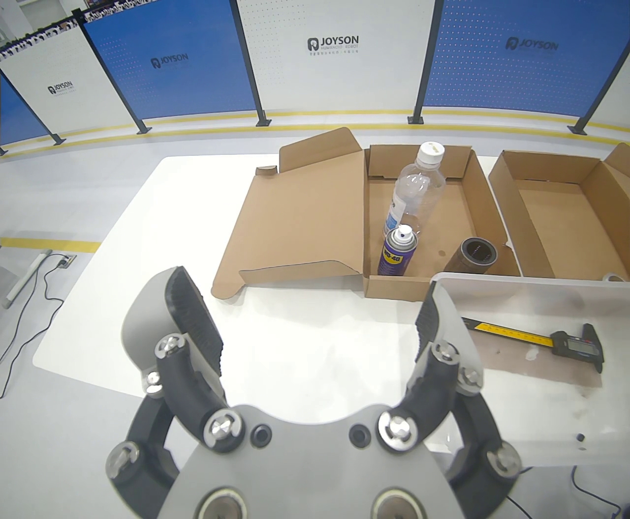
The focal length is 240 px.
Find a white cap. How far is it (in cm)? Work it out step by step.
Pixel: (431, 152)
Edge pixels: (419, 150), (442, 156)
Apparent size = √((442 − 419)² + (156 − 150)²) = 24 px
Actual size ≈ 2.9 cm
Distance = focal length × actual size / apparent size = 240 × 2.9 / 24 = 29.0 cm
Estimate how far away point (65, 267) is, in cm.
163.3
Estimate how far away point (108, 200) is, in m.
1.970
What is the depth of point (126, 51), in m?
1.945
